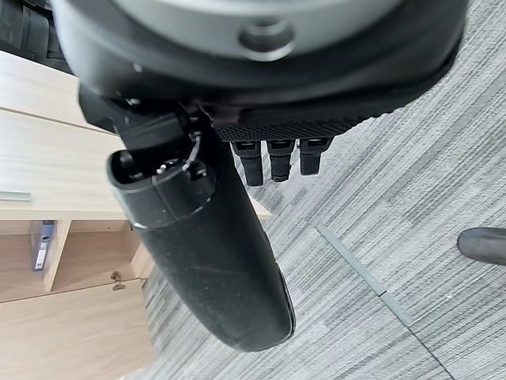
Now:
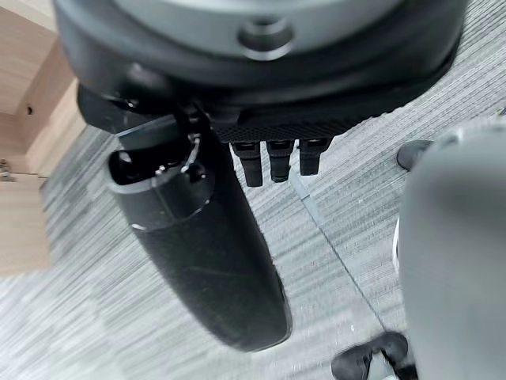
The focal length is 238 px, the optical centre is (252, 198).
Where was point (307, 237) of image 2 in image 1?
[396, 339]
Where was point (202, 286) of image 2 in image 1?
on the gripper
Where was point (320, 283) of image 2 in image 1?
out of view
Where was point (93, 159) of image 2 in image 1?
hidden
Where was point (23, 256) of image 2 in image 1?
[133, 356]
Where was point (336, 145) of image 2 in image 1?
[402, 237]
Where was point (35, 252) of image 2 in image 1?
[142, 350]
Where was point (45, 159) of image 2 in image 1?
[144, 264]
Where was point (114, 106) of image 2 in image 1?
on the gripper
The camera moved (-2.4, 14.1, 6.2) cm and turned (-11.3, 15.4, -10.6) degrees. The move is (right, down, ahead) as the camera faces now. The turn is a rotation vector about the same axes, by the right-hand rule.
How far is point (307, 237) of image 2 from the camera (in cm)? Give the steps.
Match in image 1: (396, 339)
Lens distortion: small
Corrected for the turn = (396, 339) rotated by (11.3, -15.4, 10.6) degrees = (292, 286)
Parallax in y = 286 − 237 = 49 px
Pixels from centre = 286 − 198 = 88 px
Depth = (focal length × move down − pixels from centre × move ahead) ÷ parallax = (238 × 14.1 − 88 × 6.2) ÷ 49 = (3355.8 − 545.6) ÷ 49 = 2810.2 ÷ 49 = 57.4 cm
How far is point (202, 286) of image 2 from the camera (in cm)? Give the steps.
Match in image 1: it moves with the camera, so can't triangulate
Depth by eye ≈ 6.9 cm
